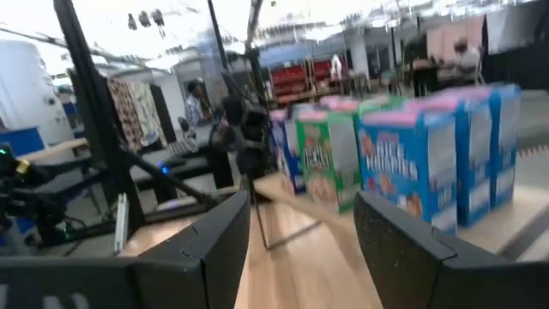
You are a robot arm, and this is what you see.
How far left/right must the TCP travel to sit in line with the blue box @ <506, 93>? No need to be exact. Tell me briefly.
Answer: 0.22 m to the right, approximately.
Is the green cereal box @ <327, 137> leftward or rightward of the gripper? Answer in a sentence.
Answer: It's right for the green cereal box @ <327, 137>.
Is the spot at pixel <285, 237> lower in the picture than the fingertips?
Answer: Yes.
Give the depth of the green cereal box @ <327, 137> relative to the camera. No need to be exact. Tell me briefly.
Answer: 0.34 m, roughly.
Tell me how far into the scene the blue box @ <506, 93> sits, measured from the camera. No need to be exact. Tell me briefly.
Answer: Maybe 0.28 m.
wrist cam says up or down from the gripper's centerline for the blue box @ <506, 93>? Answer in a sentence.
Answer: Move the hand up.
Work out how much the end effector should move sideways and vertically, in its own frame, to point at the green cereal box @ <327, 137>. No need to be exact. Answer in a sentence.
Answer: Go 0.05 m to the right and 0.04 m down.
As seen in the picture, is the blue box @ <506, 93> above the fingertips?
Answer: Yes.
